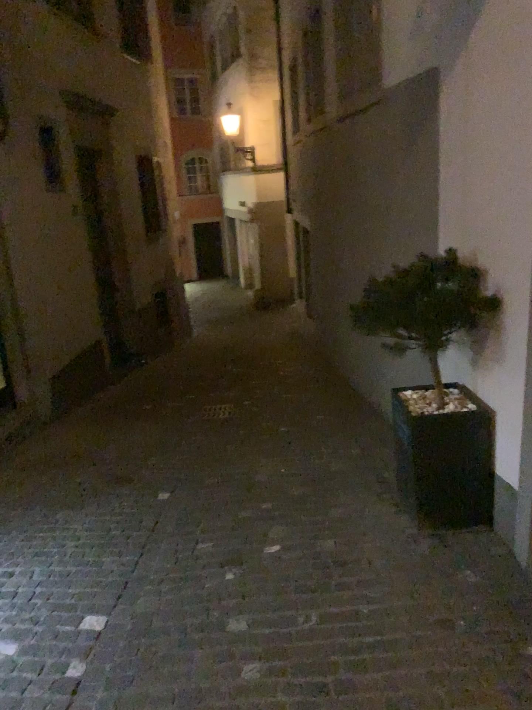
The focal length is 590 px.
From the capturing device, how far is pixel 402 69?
4055 millimetres

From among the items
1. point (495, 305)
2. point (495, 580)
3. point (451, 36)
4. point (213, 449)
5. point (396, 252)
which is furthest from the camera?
point (213, 449)

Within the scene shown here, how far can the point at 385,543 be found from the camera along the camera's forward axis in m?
3.15

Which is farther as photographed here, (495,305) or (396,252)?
(396,252)

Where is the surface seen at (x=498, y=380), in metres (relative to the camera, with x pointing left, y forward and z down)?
(-1.20, 3.02, 0.17)

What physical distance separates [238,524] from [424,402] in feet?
4.37

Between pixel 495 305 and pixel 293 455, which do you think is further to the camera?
pixel 293 455

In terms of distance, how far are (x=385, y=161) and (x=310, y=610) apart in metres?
3.35

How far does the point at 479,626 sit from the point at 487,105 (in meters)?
2.33

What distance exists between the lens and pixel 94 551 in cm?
332

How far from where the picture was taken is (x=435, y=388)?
327 cm

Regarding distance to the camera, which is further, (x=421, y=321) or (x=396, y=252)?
(x=396, y=252)

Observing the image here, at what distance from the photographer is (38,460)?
4.78 metres

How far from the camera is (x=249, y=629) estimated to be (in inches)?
100

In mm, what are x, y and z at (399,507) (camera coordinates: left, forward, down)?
(-812, 3566, 969)

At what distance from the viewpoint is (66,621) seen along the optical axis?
2695 millimetres

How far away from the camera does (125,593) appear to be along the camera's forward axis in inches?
114

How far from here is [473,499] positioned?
10.6ft

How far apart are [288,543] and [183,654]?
0.97m

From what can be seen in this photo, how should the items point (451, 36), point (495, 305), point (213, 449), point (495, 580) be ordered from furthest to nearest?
point (213, 449), point (451, 36), point (495, 305), point (495, 580)

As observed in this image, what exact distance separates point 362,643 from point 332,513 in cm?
124

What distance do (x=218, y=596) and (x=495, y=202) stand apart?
2.30 metres

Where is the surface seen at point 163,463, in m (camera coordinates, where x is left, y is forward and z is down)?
(0.81, 4.70, 0.92)
